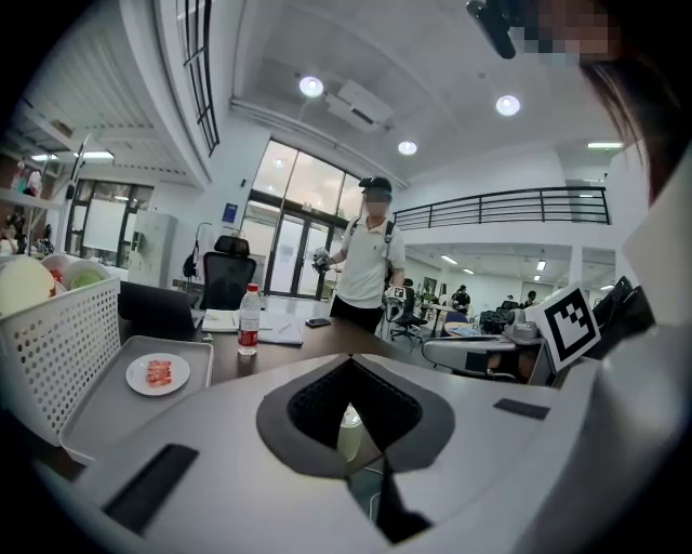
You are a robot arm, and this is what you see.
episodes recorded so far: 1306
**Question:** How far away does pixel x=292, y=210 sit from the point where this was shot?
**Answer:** around 13.1 feet

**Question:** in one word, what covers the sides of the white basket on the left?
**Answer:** holes

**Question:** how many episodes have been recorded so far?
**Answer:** 1306 episodes

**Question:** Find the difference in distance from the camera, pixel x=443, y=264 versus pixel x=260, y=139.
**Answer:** around 6.8 feet

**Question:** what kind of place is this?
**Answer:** it's a bright indoor office or workspace with high ceilings.

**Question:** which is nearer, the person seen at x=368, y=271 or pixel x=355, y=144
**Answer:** the person seen at x=368, y=271

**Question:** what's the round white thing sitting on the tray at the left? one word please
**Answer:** plate

